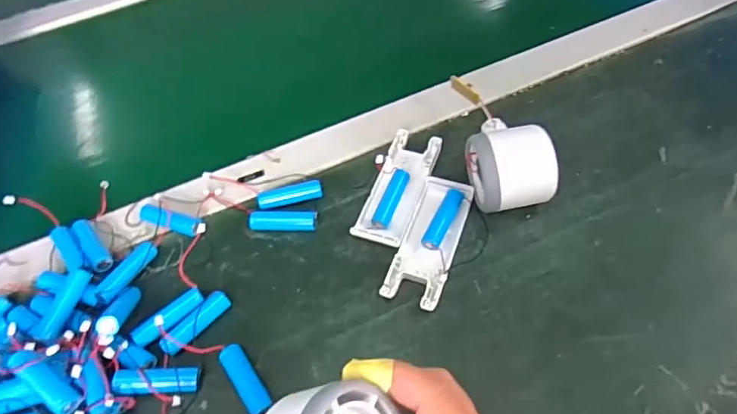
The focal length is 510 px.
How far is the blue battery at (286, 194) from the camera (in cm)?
41.5
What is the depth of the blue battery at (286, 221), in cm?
40.1
